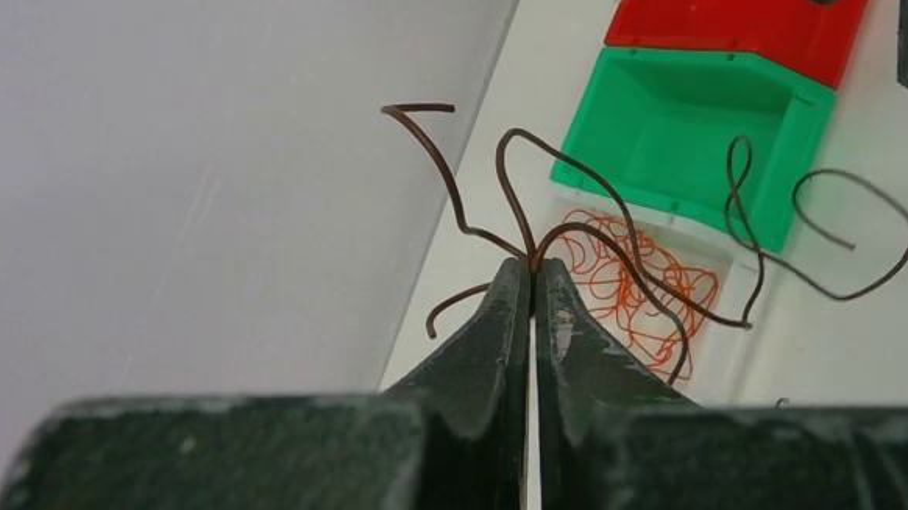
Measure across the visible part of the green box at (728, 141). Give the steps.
True size ≈ 18.2 cm
Opposite edges: (585, 91), (807, 169)
Size in pixels = √((807 − 585)² + (169 − 91)²) = 235 px
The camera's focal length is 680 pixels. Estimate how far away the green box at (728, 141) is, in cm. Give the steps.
Depth = focal length × true size ÷ size in pixels = 680 × 18.2 ÷ 235 = 52.7 cm
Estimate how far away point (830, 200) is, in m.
0.47
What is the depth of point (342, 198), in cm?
68.7
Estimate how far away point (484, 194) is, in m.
0.71
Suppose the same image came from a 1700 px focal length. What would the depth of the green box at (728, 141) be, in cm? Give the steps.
Depth = focal length × true size ÷ size in pixels = 1700 × 18.2 ÷ 235 = 131.7 cm
